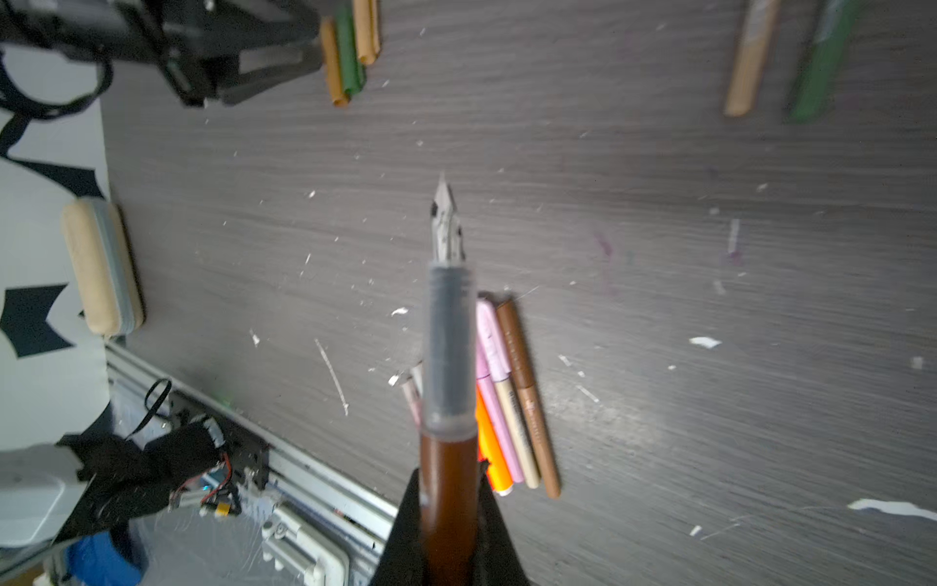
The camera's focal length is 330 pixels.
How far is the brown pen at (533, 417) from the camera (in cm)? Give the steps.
Actual span: about 13.8 cm
Opposite edges: (504, 302), (555, 498)
Span in the image = sqrt((555 - 504)^2 + (498 - 302)^2) = 203 px
Distance = focal length * actual span / span in the image = 330 * 13.8 / 203 = 22.4 cm
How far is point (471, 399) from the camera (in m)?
0.060
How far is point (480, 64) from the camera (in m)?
0.223
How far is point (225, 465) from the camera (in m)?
0.414
